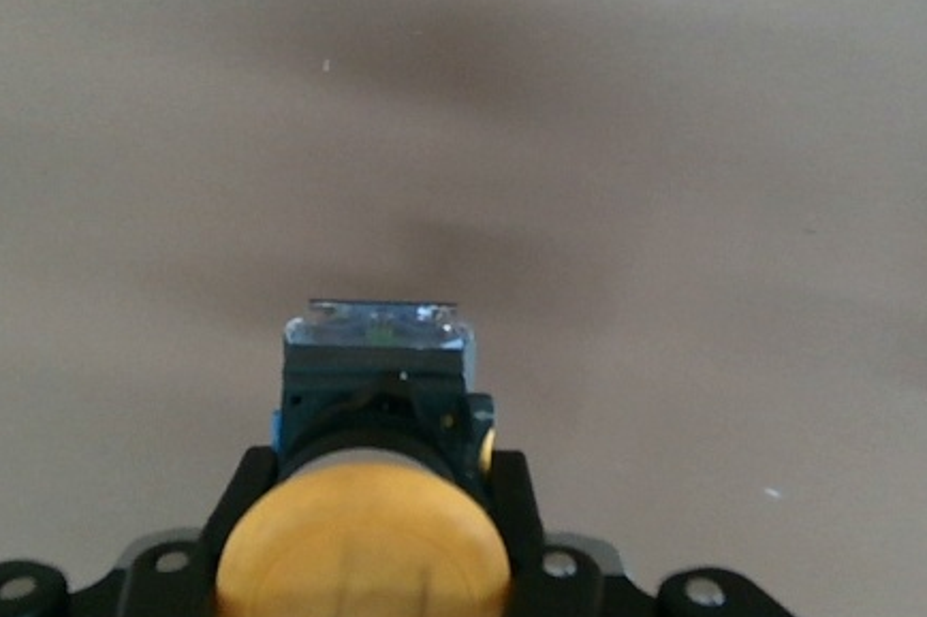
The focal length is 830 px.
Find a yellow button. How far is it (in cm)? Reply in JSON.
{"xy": [362, 575], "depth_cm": 10.9}
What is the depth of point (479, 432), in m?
0.144
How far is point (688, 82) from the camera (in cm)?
26.2
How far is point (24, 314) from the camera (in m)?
0.295
